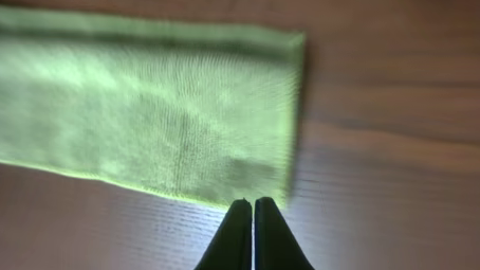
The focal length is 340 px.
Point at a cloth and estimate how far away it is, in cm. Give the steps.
Position in the image: (147, 105)
Opposite edges: (100, 179), (113, 16)
Size in the image = √((113 - 100)² + (179 - 16)²) = 164 px
Real size ≈ 12.0 cm
Distance = focal length × real size / size in the image = 340 × 12.0 / 164 = 24.9 cm
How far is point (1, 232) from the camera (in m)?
0.301
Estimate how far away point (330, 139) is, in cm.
20.4
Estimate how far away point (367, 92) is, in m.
0.193
